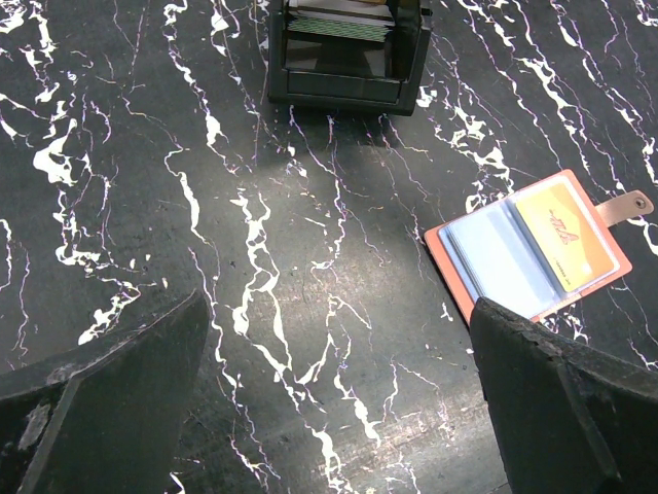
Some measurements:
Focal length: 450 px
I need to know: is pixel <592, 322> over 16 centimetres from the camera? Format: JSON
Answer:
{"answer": true}
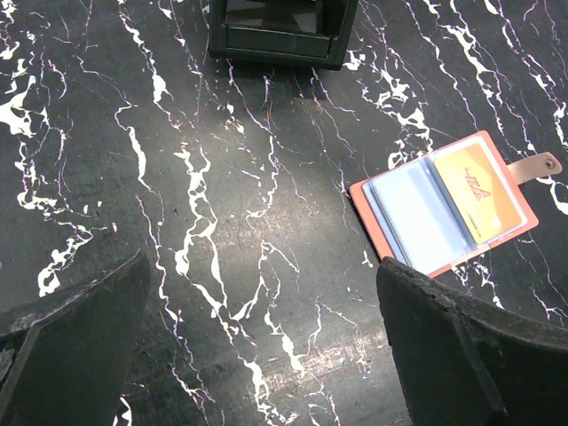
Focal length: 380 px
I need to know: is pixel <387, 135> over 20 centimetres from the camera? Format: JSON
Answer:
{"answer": true}
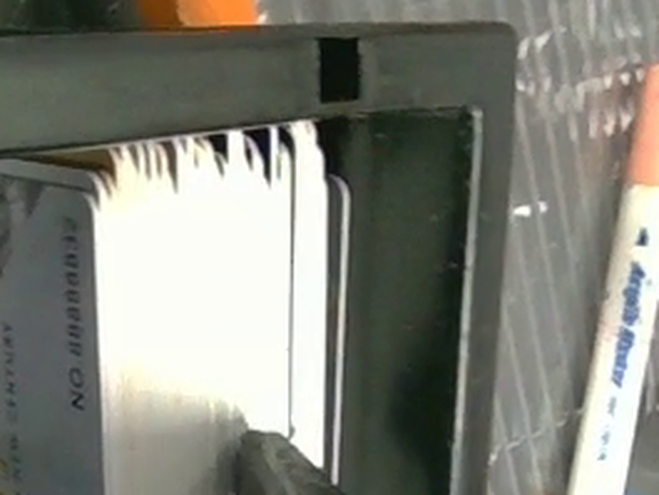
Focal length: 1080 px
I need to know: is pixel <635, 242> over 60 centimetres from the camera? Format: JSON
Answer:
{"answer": false}
